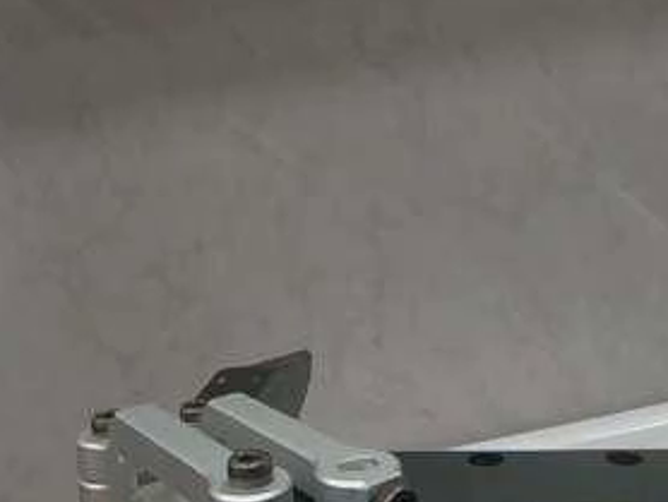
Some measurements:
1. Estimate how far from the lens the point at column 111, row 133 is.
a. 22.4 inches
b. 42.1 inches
a.
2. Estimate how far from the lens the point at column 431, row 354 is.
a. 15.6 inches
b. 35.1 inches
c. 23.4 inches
c.
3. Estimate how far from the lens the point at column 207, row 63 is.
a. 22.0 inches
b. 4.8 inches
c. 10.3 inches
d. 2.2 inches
a.
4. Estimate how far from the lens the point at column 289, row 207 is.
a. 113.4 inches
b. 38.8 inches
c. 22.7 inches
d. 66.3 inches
c.
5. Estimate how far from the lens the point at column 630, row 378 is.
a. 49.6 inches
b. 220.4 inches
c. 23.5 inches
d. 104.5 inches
c.
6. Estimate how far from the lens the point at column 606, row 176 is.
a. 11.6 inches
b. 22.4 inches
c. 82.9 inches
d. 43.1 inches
b.
